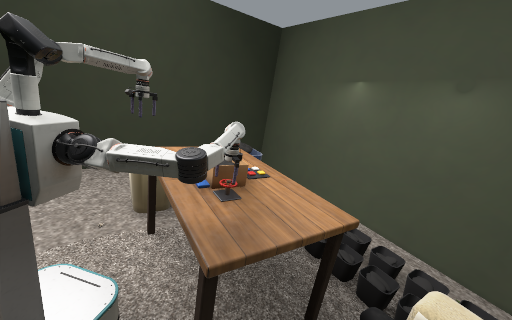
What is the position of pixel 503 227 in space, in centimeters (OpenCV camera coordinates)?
(194.8, 53.1, 175.8)

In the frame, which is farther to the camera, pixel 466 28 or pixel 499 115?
pixel 466 28

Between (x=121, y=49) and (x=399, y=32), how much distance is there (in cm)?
321.2

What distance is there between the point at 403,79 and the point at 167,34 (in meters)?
2.93

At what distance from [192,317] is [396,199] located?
2.24m

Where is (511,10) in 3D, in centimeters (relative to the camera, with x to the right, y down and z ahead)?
(193.3, -113.1, 169.0)

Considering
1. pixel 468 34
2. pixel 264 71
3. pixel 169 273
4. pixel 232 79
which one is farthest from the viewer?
pixel 264 71

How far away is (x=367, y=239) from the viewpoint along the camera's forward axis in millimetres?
2135

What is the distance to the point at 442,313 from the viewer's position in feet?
2.66

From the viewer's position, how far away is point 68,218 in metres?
2.00

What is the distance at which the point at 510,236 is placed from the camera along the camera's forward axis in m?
1.73

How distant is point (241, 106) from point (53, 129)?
3325 millimetres

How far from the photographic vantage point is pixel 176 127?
3.46 m

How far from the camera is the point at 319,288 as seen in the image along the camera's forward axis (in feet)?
4.33

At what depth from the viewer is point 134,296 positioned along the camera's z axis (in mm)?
1404

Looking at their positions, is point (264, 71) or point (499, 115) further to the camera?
point (264, 71)

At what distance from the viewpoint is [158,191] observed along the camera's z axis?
7.352ft

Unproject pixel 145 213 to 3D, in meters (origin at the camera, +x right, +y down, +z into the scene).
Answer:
(-1.116, 0.540, 2.256)

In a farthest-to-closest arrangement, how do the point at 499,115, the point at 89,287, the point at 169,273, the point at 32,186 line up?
the point at 499,115 → the point at 169,273 → the point at 89,287 → the point at 32,186

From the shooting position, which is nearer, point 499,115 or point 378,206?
point 499,115

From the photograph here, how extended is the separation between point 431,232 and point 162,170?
2538 mm

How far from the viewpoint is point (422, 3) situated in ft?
7.08

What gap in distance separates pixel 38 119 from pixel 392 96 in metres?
2.81
